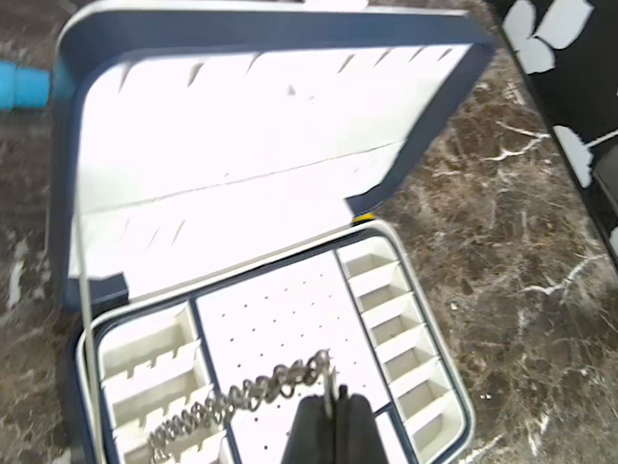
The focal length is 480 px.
Query: How far is the spot at x=355, y=415 from me, looking through this camera?
Result: about 3.6 inches
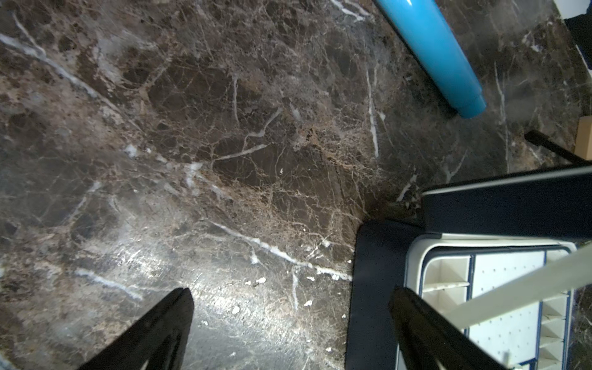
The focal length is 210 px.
Query: How far is the blue cylinder near x=432, y=54 from me, looking through this camera?
Result: about 8.4 inches
